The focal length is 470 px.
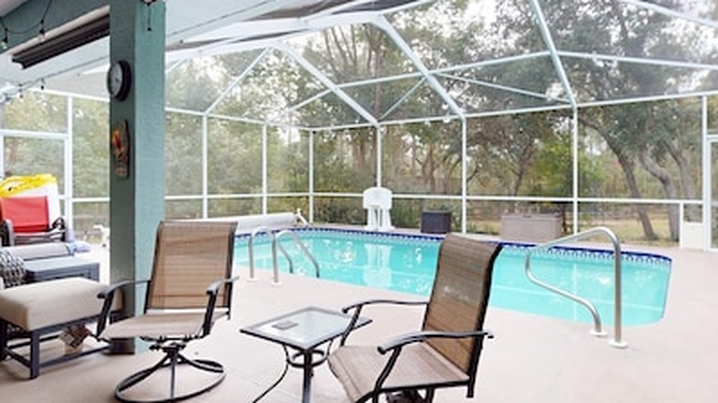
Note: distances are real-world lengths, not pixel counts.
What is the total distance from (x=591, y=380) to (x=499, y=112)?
7624 mm

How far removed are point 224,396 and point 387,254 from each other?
678 centimetres

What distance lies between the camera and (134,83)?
3781mm

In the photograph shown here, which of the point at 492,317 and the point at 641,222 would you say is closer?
the point at 492,317

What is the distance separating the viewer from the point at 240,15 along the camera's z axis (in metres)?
4.61

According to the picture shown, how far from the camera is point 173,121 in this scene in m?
10.9

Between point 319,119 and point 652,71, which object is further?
point 319,119

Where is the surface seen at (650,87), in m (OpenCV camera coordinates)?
(5.09, -1.99, 7.40)

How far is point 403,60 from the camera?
8.44 m

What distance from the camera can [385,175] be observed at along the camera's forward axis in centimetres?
1189

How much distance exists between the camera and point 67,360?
374 cm

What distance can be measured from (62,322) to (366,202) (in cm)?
810

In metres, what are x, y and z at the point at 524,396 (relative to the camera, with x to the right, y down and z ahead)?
(1.01, 1.17, 2.73)

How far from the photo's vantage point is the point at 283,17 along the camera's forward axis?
6686 millimetres

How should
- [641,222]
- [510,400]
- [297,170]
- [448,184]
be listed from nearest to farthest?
[510,400], [641,222], [448,184], [297,170]

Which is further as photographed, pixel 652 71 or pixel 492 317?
pixel 652 71

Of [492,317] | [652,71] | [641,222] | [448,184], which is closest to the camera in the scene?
[492,317]

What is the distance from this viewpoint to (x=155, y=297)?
355cm

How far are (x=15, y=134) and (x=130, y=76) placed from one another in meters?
6.63

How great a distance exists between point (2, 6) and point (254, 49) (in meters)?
3.75

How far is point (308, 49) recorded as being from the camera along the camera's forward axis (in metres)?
8.78

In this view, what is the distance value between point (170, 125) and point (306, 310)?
878 centimetres

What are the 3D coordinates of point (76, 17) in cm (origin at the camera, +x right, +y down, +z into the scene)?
(-242, -163, 448)
